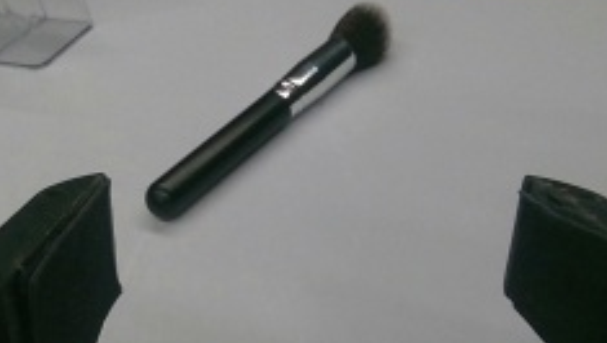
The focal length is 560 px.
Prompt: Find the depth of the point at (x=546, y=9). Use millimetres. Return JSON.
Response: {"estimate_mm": 332}

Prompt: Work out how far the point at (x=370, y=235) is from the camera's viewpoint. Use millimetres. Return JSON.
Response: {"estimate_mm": 212}

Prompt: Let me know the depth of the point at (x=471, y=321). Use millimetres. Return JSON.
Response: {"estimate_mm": 182}

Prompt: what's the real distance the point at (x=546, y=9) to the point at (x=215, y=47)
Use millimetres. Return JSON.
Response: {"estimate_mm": 190}

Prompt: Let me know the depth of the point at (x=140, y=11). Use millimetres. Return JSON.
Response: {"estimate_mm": 372}

